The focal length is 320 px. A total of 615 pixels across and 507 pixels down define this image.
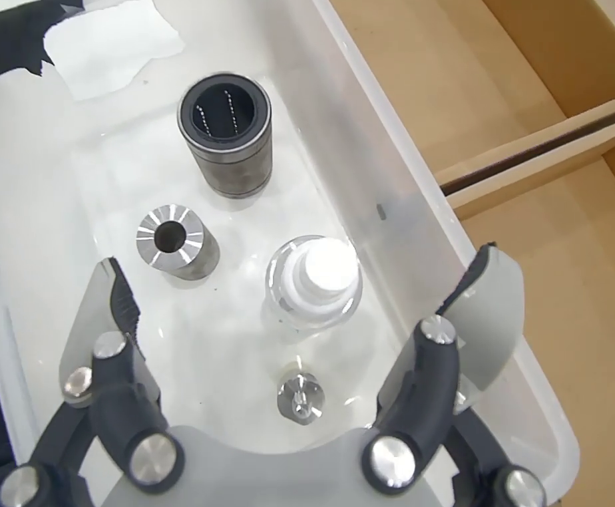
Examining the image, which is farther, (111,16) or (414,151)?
(111,16)

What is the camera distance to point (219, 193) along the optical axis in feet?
0.73

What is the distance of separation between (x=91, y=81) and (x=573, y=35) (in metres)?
0.35

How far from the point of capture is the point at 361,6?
0.27 metres

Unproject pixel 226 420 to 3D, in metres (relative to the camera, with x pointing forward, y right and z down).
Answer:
(0.204, -0.054, 0.108)

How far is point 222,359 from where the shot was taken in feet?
0.69

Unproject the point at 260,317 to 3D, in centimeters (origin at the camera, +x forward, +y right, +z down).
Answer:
(21.8, -3.4, 4.3)

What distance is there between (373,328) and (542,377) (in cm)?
10.7

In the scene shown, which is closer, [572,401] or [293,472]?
[293,472]

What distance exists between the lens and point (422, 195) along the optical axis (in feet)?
0.46

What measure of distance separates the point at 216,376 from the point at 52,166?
20.0 centimetres

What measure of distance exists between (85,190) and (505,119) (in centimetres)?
33.4

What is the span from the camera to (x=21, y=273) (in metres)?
0.15

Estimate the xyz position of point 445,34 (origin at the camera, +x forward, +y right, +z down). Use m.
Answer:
(0.268, 0.120, -0.190)

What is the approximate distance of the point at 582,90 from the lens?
241mm

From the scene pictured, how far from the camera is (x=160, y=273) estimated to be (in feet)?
0.71

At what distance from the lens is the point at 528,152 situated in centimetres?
18.2

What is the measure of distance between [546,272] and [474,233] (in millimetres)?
59

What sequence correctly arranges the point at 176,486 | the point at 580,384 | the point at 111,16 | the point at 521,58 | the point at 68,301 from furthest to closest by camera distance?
the point at 521,58
the point at 580,384
the point at 68,301
the point at 111,16
the point at 176,486

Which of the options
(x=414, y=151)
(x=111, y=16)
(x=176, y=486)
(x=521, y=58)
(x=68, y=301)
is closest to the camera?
(x=176, y=486)

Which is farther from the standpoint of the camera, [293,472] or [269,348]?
[269,348]

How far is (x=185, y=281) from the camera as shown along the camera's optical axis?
0.22 m

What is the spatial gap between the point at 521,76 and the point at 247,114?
24.5 cm
